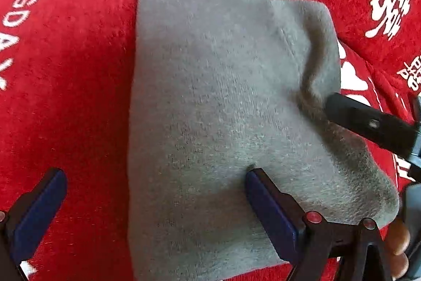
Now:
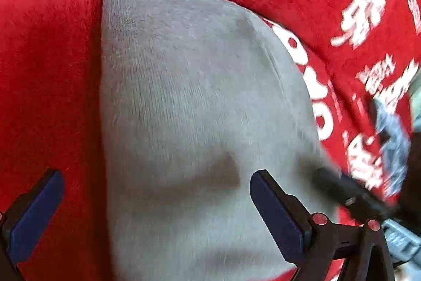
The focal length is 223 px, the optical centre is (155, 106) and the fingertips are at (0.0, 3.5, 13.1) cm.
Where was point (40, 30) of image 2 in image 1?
[93, 29]
